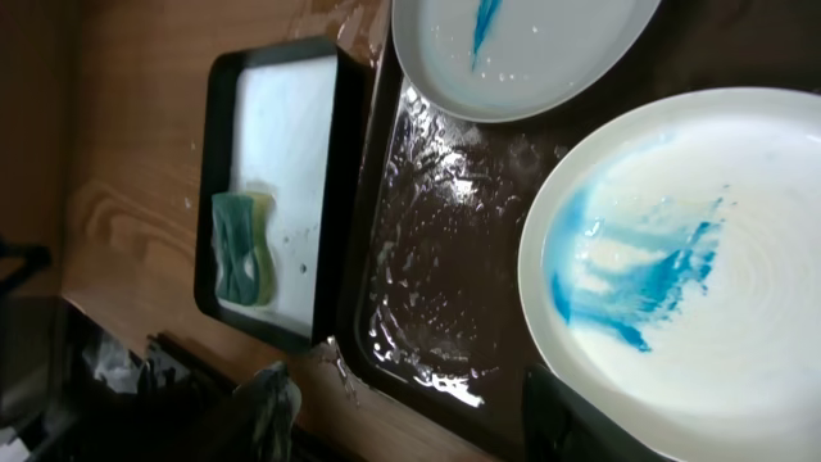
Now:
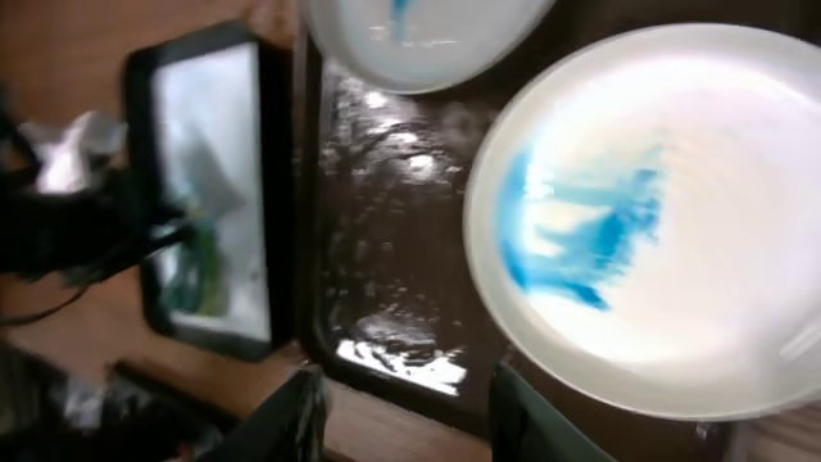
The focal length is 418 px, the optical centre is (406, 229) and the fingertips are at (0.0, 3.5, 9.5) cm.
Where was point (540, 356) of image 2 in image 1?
[575, 385]
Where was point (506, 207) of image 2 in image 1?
[560, 240]
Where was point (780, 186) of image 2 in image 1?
out of view
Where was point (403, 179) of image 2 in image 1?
[460, 199]
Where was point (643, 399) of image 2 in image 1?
[679, 447]
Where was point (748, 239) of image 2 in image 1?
[804, 303]
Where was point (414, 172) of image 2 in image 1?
[472, 195]
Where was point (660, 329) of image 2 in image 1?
[702, 379]
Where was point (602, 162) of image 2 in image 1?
[660, 208]
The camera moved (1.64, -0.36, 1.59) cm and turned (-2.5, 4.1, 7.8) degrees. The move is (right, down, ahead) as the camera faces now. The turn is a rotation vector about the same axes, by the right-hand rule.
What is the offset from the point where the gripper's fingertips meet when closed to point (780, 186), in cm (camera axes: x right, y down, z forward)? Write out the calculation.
In image 1: out of view, so can't triangulate
Depth by eye ≈ 19.3 cm
Right of the camera ≈ 17.5 cm
Down from the camera ≈ -2.0 cm
Offset = (right, down, depth) − fingertips = (17.5, -2.0, 19.3) − (0.0, 3.5, 9.5) = (17.5, -5.5, 9.8) cm
Would closing now pinch that exact spot? no
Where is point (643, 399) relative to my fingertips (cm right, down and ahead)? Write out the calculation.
In image 1: (679, 447)
Lens distortion: small
Without the rotation = (679, 447) rotated by (2.5, -4.1, -7.8) degrees = (657, 381)
Parallax in y = 381 − 399 = -18 px
Pixels from centre = 381 − 229 = 152 px
Depth = (focal length × move down − pixels from centre × move ahead) ÷ parallax = (418 × (-0.36) − 152 × 1.59) ÷ (-18) = (-150.48 − 241.68) ÷ (-18) = -392.16 ÷ (-18) = 21.8 cm
Right of the camera ≈ 12.5 cm
Down from the camera ≈ 9.0 cm
Offset = (right, down, depth) − fingertips = (12.5, 9.0, 21.8) − (0.0, 3.5, 9.5) = (12.5, 5.5, 12.3) cm
Would closing now pinch that exact spot? no
